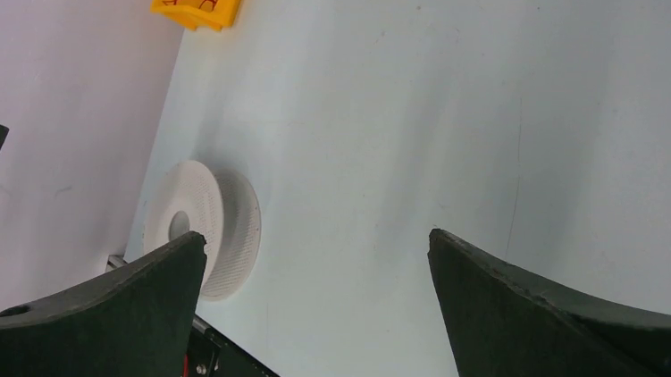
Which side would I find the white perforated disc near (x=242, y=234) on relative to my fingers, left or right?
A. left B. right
A. left
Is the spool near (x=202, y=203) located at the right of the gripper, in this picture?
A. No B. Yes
A. No
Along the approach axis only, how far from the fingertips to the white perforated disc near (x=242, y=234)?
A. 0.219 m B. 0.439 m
A. 0.219 m
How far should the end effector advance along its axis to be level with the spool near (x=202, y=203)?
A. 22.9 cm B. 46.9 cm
A. 22.9 cm
